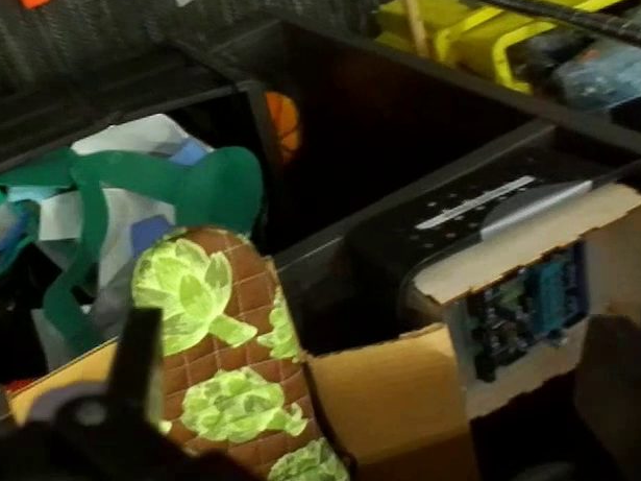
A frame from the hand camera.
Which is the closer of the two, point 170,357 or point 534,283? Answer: Point 170,357, I think.
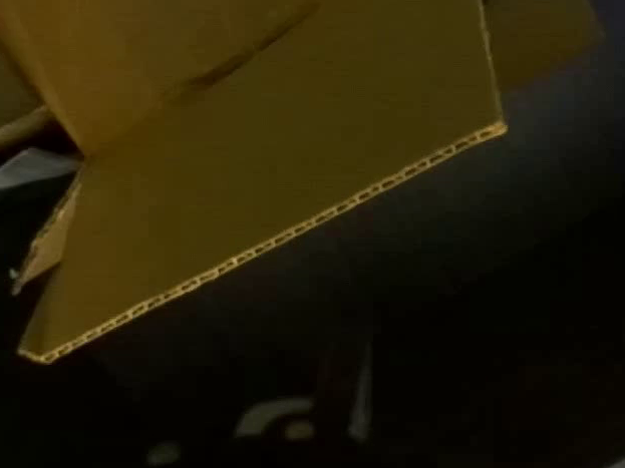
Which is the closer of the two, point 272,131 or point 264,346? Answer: Point 272,131, I think.
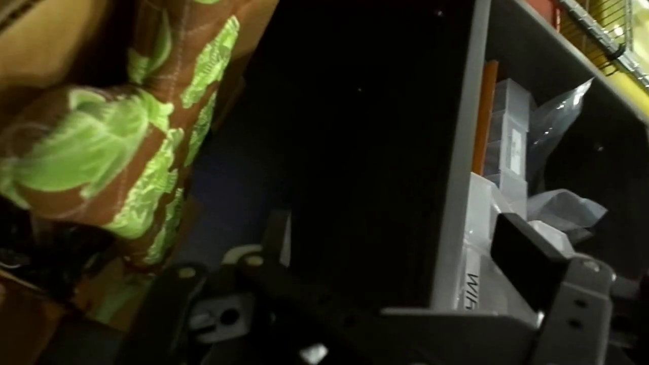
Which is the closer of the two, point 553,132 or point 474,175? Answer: Point 474,175, I think.
